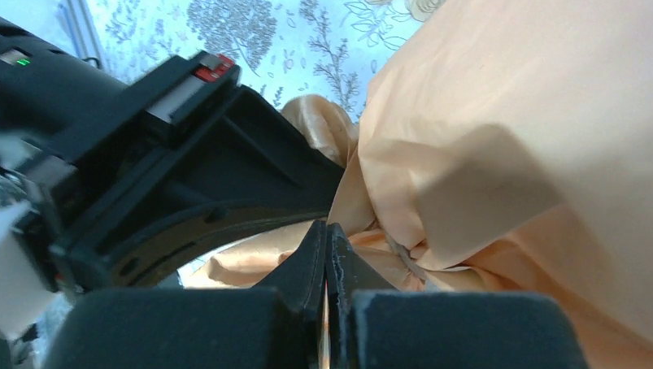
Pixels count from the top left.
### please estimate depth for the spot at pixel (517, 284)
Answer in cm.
The spot at pixel (517, 284) has a depth from the camera of 16.1 cm.

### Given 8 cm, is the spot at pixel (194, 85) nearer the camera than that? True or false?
False.

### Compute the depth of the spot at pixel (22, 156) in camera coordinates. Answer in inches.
Seen from the camera, the spot at pixel (22, 156) lies at a depth of 4.7 in.

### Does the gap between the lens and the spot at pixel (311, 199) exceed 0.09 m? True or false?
True.

